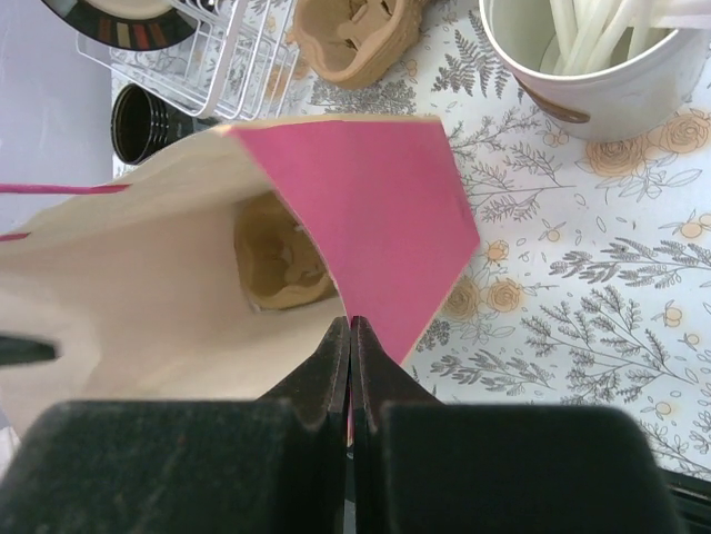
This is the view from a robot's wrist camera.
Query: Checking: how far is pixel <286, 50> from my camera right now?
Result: 50 cm
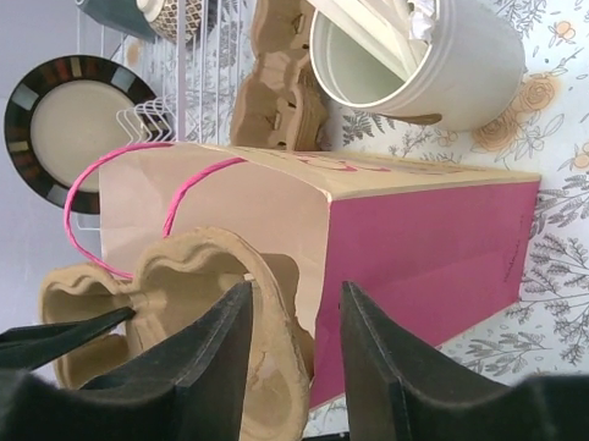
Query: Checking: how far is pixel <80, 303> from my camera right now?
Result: 30 cm
